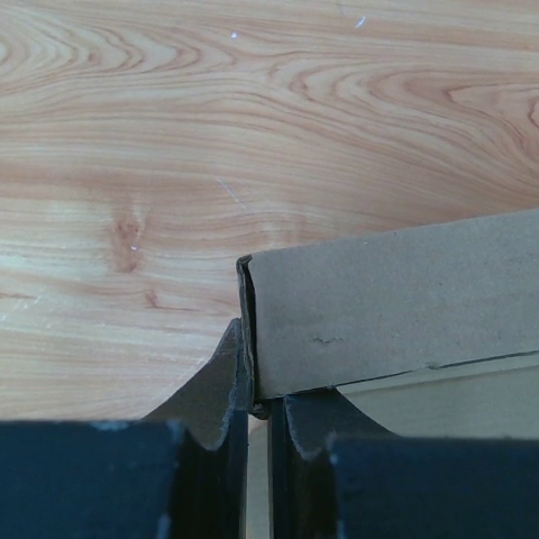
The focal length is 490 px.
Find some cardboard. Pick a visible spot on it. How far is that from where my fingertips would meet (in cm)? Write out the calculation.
Where the fingertips would meet: at (260, 331), depth ≈ 14.9 cm
Cardboard: at (436, 297), depth ≈ 10.0 cm
Ahead = object depth - fingertip depth = 10.0 - 14.9 = -4.9 cm
Right of the fingertips ≈ 3.7 cm
Down from the fingertips ≈ -1.3 cm
Total distance = sqrt(ahead^2 + right^2 + down^2) = sqrt((-4.9)^2 + 3.7^2 + (-1.3)^2) = 6.3 cm
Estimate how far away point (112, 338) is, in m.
0.23
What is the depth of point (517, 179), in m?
0.23
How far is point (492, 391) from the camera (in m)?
0.21
